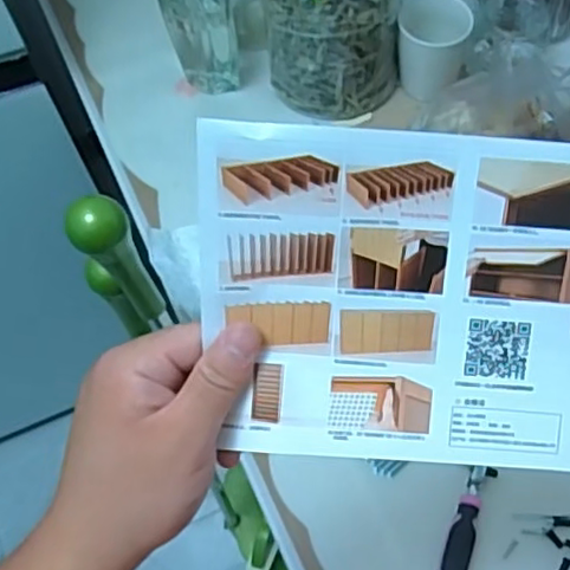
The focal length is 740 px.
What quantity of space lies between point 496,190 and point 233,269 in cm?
11.1

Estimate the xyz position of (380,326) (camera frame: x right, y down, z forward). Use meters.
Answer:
(0.041, 0.018, 0.315)

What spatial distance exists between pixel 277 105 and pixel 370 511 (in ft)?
1.651

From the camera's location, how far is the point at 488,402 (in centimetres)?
31.3

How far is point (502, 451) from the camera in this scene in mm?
314

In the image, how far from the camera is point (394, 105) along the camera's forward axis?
2.920 ft

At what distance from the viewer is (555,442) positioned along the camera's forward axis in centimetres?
31.1

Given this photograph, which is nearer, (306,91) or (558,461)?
(558,461)

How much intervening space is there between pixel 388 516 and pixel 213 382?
1.309 ft

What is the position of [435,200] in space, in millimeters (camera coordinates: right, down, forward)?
(61, -34, 296)

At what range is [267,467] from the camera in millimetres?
677

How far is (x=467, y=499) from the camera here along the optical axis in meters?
0.634

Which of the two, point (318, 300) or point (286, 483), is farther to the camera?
point (286, 483)

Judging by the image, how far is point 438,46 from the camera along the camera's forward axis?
84.7cm

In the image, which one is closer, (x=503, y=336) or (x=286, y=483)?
(x=503, y=336)

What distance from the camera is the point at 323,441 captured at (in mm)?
319

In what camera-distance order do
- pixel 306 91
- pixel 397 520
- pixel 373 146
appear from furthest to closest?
1. pixel 306 91
2. pixel 397 520
3. pixel 373 146

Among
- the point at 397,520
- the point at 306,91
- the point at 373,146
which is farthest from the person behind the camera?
the point at 306,91

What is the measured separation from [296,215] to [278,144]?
0.095ft

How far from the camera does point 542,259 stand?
0.298 metres

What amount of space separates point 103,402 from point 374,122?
65.4 cm

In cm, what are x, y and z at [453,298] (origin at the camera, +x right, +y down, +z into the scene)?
(7.2, 0.6, 30.7)

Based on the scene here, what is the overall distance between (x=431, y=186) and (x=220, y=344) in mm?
109
